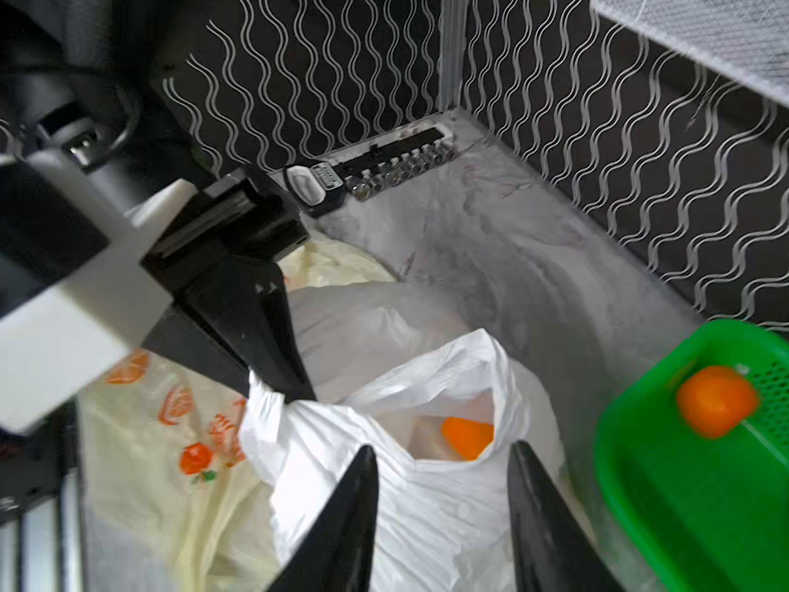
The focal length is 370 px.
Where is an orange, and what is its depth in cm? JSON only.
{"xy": [719, 399], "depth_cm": 38.3}
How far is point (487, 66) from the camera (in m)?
0.735
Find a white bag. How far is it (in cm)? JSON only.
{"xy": [442, 525], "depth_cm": 15.3}
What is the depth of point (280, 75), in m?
0.625
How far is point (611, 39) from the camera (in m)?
0.511
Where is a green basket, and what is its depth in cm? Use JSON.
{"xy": [700, 499], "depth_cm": 38.1}
